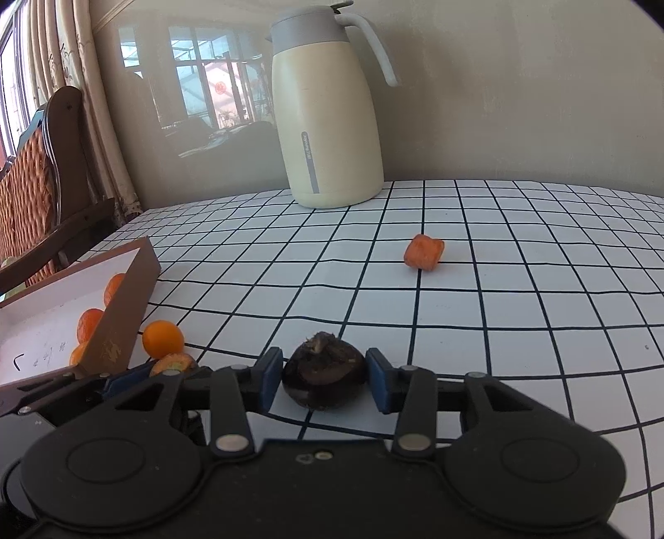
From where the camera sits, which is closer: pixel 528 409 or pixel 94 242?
pixel 528 409

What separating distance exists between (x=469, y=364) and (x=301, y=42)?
36.7 centimetres

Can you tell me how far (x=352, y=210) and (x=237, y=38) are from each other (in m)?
0.386

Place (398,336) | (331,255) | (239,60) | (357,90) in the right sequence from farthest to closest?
1. (239,60)
2. (357,90)
3. (331,255)
4. (398,336)

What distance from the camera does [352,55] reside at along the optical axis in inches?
11.86

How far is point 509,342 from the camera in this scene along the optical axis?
6.37 inches

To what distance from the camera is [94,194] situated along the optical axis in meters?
0.600

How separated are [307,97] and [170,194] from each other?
464 mm

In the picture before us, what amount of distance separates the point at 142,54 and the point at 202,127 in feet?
0.847

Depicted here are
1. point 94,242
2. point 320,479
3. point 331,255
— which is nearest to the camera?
point 320,479

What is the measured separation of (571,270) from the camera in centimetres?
19.8

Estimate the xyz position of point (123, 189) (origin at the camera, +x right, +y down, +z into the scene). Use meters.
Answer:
(-0.496, -0.228, 0.625)

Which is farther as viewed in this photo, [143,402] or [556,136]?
[556,136]

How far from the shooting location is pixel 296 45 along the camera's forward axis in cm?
28.6

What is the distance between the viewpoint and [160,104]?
51.2 cm

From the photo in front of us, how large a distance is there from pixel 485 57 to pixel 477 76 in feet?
0.116

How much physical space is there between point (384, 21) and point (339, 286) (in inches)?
15.98

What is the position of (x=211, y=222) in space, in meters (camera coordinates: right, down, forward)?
(-0.172, -0.090, 0.443)

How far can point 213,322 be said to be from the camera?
0.235m

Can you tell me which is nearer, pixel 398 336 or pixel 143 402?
pixel 143 402

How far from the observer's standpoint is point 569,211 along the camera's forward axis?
0.280 meters

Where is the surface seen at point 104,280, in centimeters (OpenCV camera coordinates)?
(-27.7, -0.1, 31.9)

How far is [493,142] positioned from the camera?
386 mm
